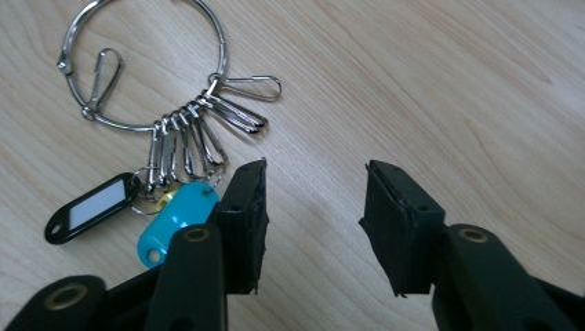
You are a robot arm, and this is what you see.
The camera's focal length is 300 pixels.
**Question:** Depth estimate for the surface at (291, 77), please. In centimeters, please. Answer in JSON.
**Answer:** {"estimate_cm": 16.5}

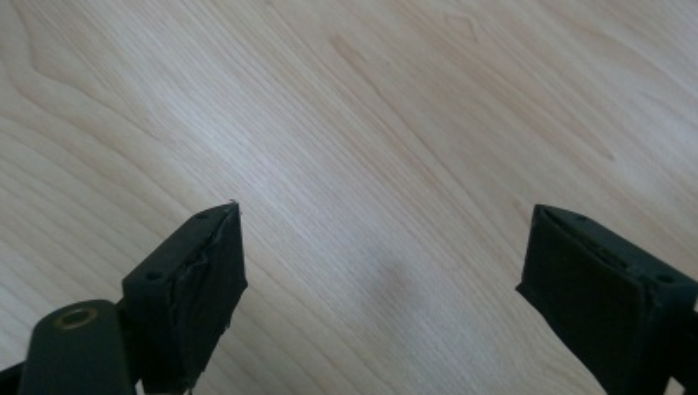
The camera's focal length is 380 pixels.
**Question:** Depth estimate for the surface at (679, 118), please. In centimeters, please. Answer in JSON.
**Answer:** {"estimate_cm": 20.3}

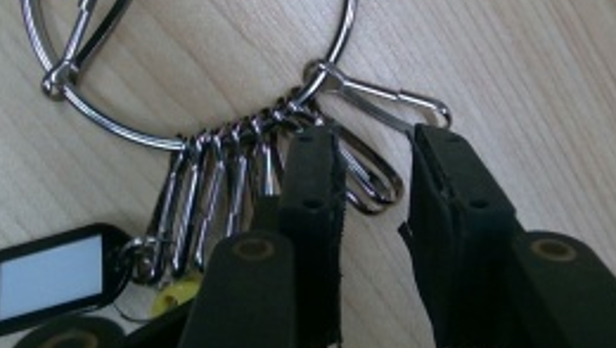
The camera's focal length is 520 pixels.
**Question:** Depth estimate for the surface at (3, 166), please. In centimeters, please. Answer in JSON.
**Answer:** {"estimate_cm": 13.2}

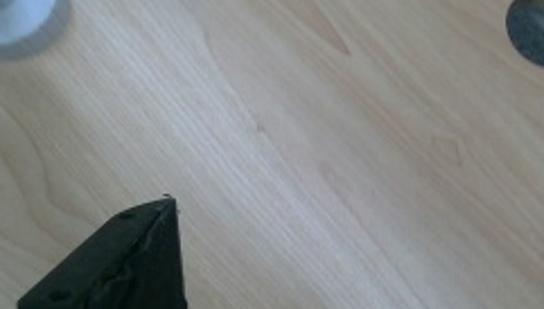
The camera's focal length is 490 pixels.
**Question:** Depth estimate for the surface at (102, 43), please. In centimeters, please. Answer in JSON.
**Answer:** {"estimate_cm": 25.5}

